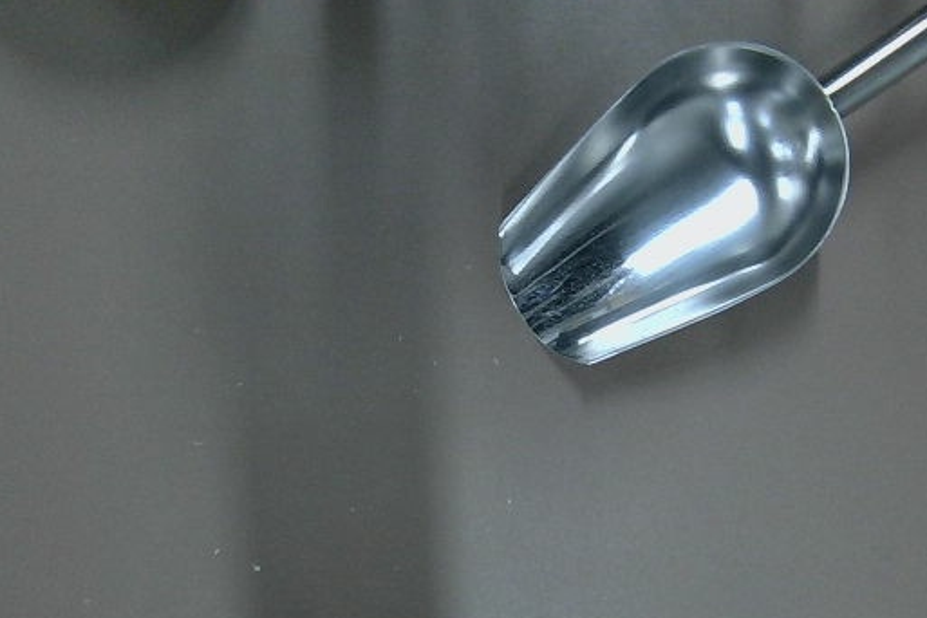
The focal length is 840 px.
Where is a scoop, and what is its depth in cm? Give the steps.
Pixel: (683, 201)
Edge pixels: (670, 58), (835, 223)
Span in pixels = sqrt((835 - 670)**2 + (223 - 58)**2) = 233 px
Actual span ~ 9.2 cm
Depth = focal length * actual span / span in pixels = 840 * 9.2 / 233 = 33.2 cm
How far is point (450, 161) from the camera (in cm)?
36.7
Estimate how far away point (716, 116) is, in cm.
33.8
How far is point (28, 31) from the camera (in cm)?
36.5
